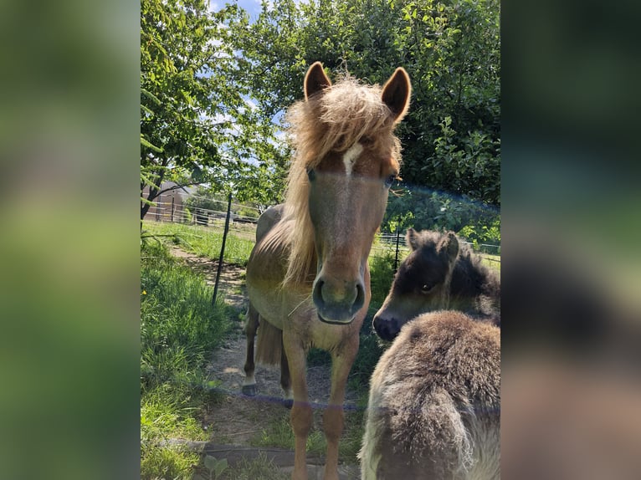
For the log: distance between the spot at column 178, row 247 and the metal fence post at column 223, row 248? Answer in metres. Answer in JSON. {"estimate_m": 0.45}
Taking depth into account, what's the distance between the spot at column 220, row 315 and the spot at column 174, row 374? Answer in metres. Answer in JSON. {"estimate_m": 0.71}
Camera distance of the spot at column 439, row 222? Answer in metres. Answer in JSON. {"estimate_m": 3.97}
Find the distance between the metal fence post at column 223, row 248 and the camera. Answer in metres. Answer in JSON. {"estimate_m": 4.24}
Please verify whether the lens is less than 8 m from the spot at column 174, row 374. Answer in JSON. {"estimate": true}
